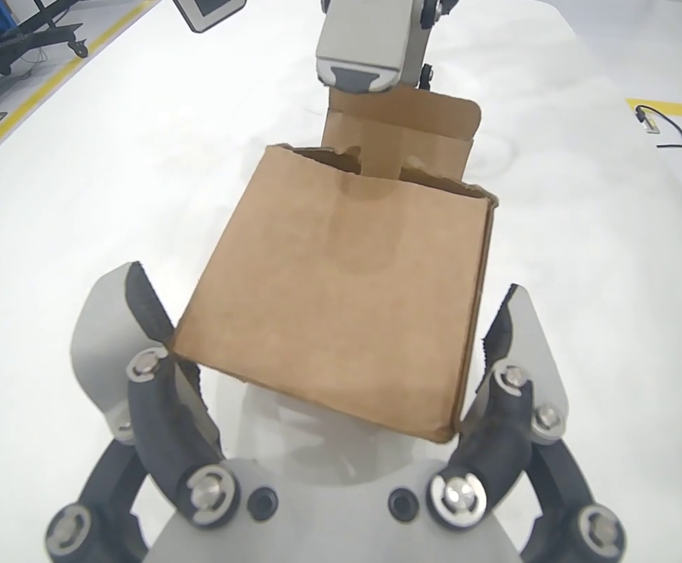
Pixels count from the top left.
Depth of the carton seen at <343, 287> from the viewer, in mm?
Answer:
I'd estimate 104 mm.
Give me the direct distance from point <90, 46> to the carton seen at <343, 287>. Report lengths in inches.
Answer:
Somewhere around 108.5 in.
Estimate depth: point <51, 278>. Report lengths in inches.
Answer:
I'd say 8.0 in.
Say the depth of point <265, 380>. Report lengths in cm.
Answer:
Its depth is about 9.3 cm.
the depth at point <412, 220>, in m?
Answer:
About 0.117 m.
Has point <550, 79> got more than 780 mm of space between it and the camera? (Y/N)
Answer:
N
